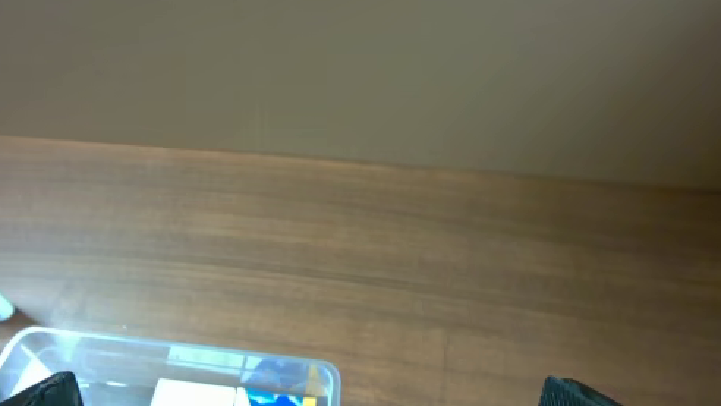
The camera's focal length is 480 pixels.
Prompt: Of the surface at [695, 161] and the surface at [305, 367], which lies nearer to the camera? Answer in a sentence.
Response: The nearer to the camera, of the surface at [695, 161] and the surface at [305, 367], is the surface at [305, 367].

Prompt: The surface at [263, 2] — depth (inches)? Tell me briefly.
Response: The surface at [263, 2] sits 23.1 inches from the camera.

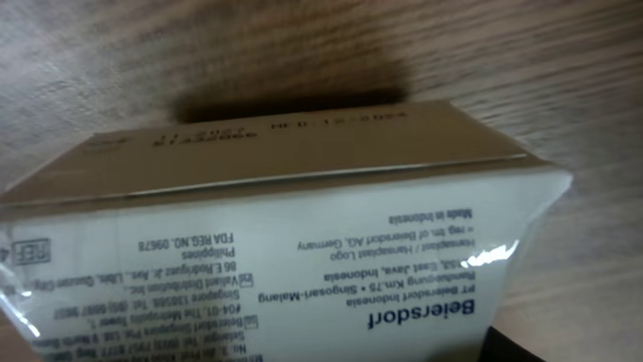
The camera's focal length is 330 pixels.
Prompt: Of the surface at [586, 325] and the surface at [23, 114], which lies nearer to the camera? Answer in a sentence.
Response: The nearer to the camera, of the surface at [586, 325] and the surface at [23, 114], is the surface at [23, 114].

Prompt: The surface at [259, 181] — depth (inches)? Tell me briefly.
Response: The surface at [259, 181] sits 2.1 inches from the camera.

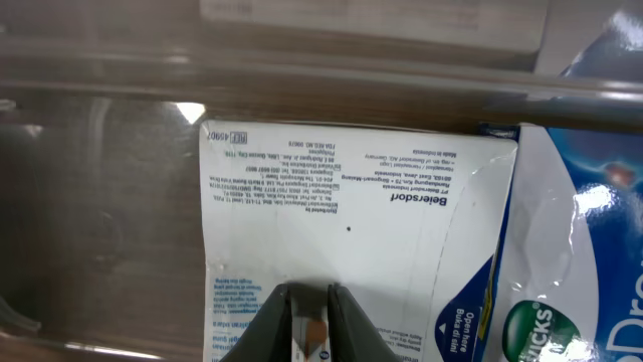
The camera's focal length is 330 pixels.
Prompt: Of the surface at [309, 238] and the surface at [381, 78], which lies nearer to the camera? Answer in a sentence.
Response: The nearer to the camera, of the surface at [309, 238] and the surface at [381, 78], is the surface at [309, 238].

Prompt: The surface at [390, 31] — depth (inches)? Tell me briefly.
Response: The surface at [390, 31] sits 4.7 inches from the camera.

